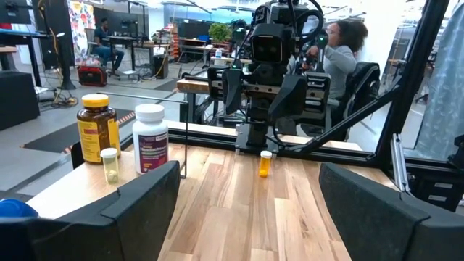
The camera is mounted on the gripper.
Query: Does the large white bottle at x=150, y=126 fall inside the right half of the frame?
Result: no
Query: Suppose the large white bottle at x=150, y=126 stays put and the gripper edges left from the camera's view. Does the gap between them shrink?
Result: yes
